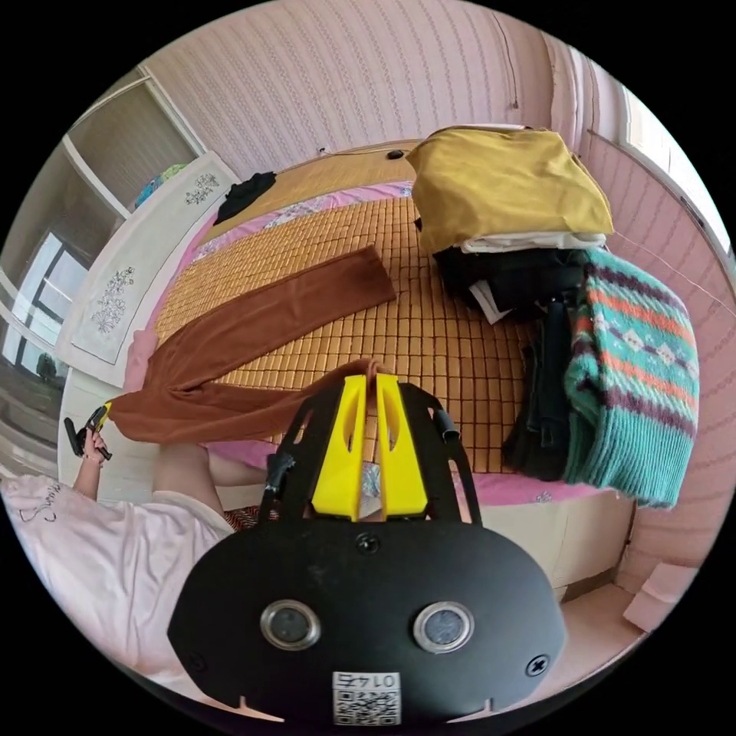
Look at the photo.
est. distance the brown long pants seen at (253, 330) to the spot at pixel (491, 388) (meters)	0.611
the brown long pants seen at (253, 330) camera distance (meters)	0.554
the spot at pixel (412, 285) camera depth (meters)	0.488
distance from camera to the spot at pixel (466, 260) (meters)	0.331
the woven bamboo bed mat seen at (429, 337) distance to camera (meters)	0.429
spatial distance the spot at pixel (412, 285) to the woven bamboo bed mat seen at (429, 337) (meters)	0.152
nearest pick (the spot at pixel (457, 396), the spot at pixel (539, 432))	spot at pixel (539, 432)
